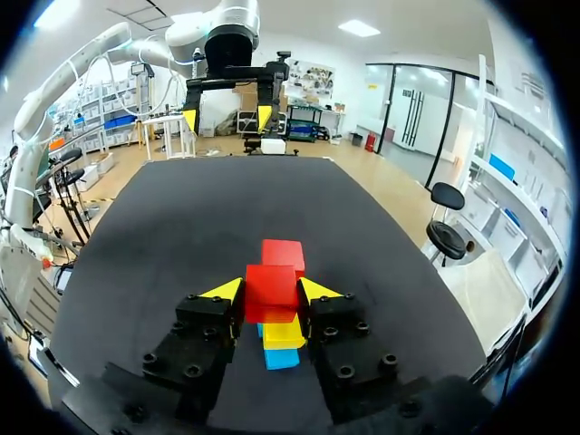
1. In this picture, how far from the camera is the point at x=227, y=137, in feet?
11.8
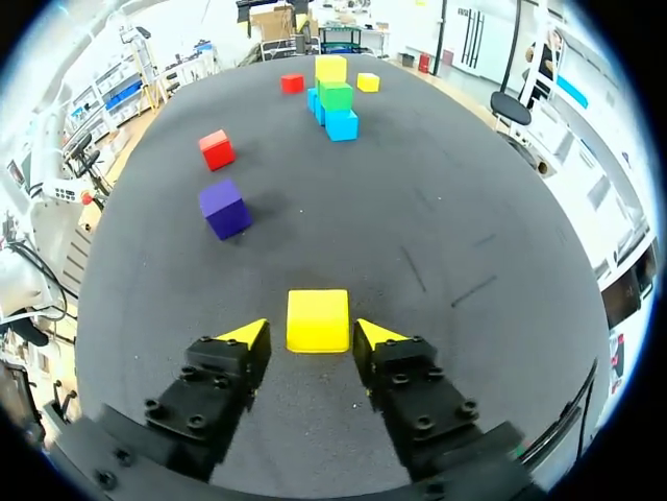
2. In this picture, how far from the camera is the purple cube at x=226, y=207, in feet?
0.5
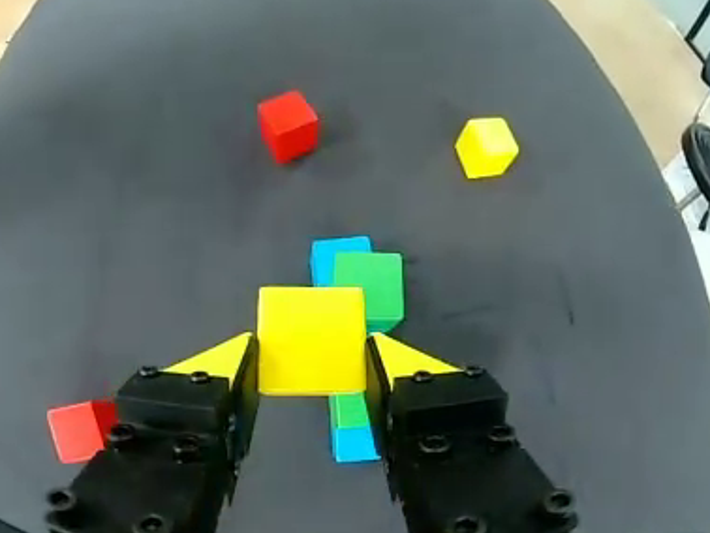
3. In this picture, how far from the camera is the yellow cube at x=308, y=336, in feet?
0.4
